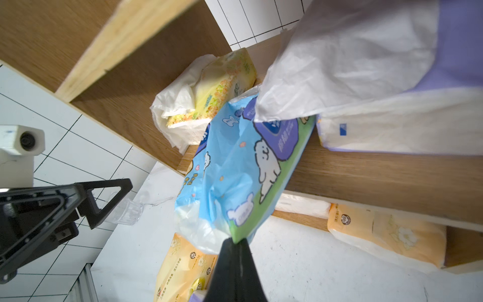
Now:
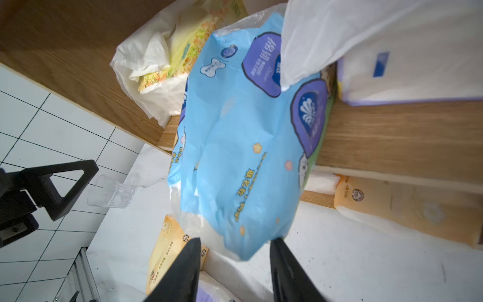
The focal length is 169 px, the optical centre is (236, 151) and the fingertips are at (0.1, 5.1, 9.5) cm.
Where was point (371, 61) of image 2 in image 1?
[336, 127]
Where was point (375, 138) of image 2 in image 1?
[346, 175]
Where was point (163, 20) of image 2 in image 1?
[191, 75]
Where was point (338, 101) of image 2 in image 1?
[321, 147]
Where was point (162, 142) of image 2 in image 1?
[181, 167]
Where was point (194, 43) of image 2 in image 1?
[215, 95]
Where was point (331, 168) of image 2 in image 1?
[315, 196]
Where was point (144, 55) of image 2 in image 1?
[175, 101]
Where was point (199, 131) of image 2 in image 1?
[215, 164]
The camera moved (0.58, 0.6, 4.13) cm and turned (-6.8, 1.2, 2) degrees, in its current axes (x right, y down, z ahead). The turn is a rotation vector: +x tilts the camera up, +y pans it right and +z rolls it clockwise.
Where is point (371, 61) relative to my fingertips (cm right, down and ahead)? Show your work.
Match in image 1: (336, 127)
Lens distortion: small
Corrected for the turn = (336, 127) rotated by (6.8, -1.2, -2) degrees = (332, 103)
Parallax in y = 103 - 61 = 42 px
Pixels from centre = 103 - 151 = -48 px
Depth = (focal length · move down - pixels from centre · move ahead) / parallax = (169 · 0.6 - (-48) · 4.13) / 42 = (101.4 - (-198.24)) / 42 = 299.64 / 42 = 7.1 cm
Right of the camera ≈ 5.7 cm
Down from the camera ≈ -3.5 cm
Offset = (right, down, depth) - fingertips = (5.7, -3.5, 7.1) - (0.1, 5.1, 9.5) = (5.6, -8.6, -2.4) cm
Between the fingers? no
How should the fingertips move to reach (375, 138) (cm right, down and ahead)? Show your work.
Match in image 1: (346, 175)
Lens distortion: small
Corrected for the turn = (346, 175) rotated by (6.8, -1.2, -2) degrees = (341, 151)
Parallax in x = 341 - 375 = -34 px
Pixels from centre = 341 - 236 = 105 px
Depth = (focal length · move right - pixels from centre · move ahead) / parallax = (169 · 0.58 - 105 · 4.13) / (-34) = (98.02 - 433.65) / (-34) = -335.63 / (-34) = 9.9 cm
Right of the camera = (x - centre x) · depth / focal length = (375 - 236) · 9.9 / 169 = 8.1 cm
Down from the camera = (y - centre y) · depth / focal length = (138 - 151) · 9.9 / 169 = -0.8 cm
Offset = (right, down, depth) - fingertips = (8.1, -0.8, 9.9) - (0.1, 5.1, 9.5) = (8.0, -5.9, 0.4) cm
Between the fingers? no
